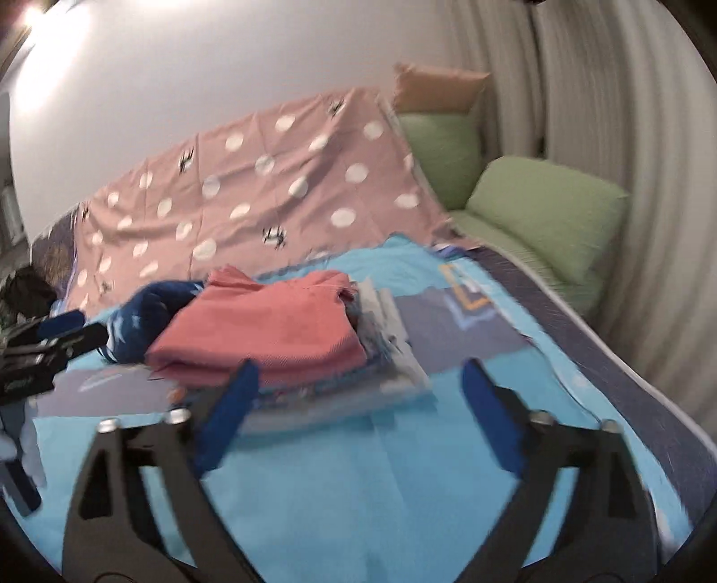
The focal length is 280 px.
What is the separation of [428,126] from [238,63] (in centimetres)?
82.3

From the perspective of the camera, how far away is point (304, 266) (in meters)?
0.628

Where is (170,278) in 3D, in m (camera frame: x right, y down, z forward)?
(-0.492, -0.016, 0.598)

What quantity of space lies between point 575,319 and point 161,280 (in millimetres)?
955

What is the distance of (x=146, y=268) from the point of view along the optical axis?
0.649 meters

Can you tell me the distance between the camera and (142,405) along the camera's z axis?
24.1 cm

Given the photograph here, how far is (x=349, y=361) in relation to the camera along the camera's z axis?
23.2cm

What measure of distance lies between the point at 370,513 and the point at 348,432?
0.082 metres

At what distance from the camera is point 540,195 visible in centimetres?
61.6

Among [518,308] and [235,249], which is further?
[235,249]

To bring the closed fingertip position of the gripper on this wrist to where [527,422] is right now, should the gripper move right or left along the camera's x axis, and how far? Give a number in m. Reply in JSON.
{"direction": "right", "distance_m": 0.050}

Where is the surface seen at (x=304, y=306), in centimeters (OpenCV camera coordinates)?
(-5.4, 2.0, 26.4)

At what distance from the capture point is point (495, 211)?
0.775m

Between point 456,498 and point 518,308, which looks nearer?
point 456,498

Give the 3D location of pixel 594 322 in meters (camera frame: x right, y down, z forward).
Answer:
(0.707, 0.113, 0.598)

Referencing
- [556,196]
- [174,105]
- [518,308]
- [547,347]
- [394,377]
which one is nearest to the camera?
[394,377]

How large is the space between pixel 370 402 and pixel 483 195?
84.4 centimetres

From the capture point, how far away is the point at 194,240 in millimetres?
708

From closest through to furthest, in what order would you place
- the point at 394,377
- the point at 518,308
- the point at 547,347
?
the point at 394,377, the point at 547,347, the point at 518,308

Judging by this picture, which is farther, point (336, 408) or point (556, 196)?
point (556, 196)

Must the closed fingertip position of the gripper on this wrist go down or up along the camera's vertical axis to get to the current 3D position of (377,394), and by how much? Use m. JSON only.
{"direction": "down", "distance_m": 0.065}

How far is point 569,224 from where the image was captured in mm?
513

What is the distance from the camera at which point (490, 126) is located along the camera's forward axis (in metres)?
0.947

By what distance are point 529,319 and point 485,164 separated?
0.890 m

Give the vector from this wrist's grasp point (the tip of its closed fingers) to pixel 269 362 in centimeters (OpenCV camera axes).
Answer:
(-7.5, 2.7, 8.3)

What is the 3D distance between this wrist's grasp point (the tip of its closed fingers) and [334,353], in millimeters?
98

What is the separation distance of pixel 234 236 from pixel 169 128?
2.248 ft
